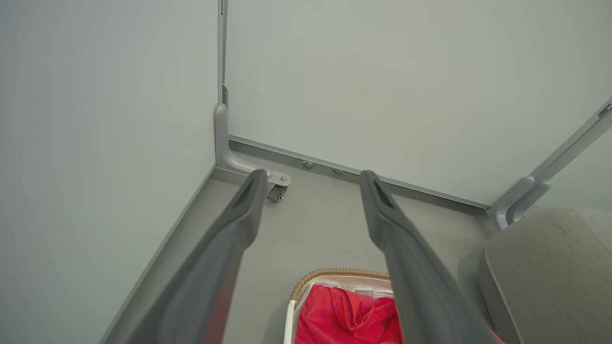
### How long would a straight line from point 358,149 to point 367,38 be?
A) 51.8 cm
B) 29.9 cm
B) 29.9 cm

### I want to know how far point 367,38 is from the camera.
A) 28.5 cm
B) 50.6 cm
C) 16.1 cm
B) 50.6 cm

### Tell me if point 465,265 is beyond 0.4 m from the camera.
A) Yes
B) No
A) Yes

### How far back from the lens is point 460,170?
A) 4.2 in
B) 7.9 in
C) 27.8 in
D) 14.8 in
C) 27.8 in

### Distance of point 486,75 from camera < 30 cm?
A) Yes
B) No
B) No

